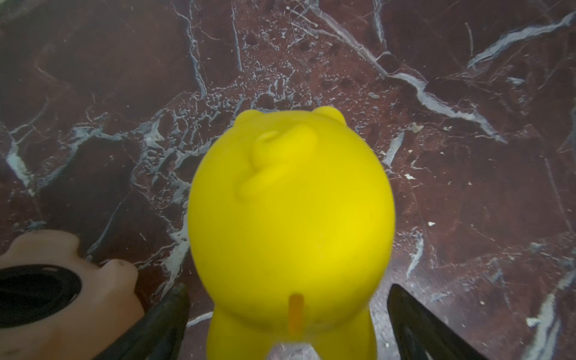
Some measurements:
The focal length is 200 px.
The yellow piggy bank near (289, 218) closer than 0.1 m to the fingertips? yes
